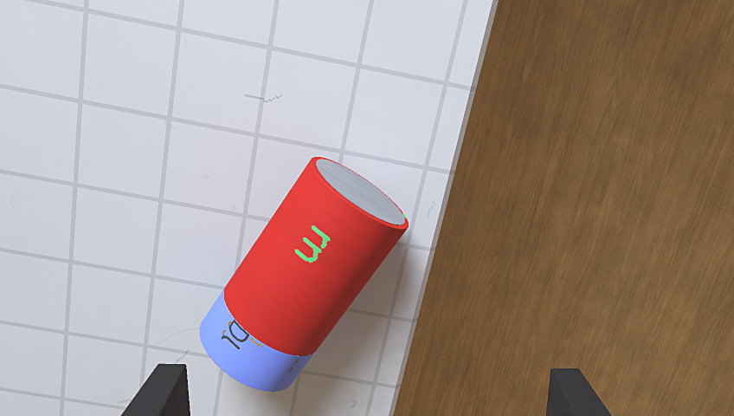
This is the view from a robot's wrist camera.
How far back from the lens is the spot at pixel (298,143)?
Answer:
19 centimetres.
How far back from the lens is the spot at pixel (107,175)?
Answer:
19 centimetres.
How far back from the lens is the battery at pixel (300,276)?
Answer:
17 centimetres.
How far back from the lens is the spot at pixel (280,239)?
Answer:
17 centimetres.
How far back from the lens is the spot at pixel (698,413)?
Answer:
115 centimetres.
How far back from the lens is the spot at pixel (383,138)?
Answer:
19 centimetres.
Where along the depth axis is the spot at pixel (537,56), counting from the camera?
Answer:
94 centimetres.
